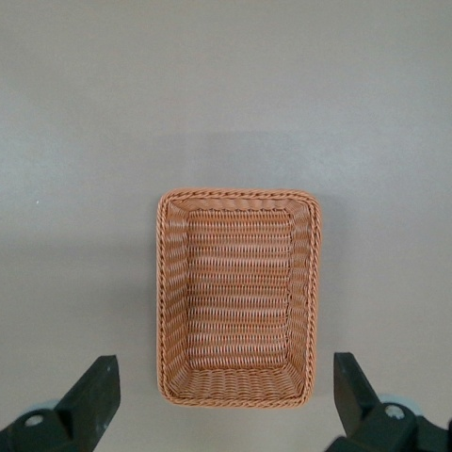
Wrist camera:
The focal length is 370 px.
Looking at the basket seen at [239, 250], how wide is it?
(1) 37.7 cm (2) 10.0 cm (3) 24.2 cm (4) 15.5 cm
3
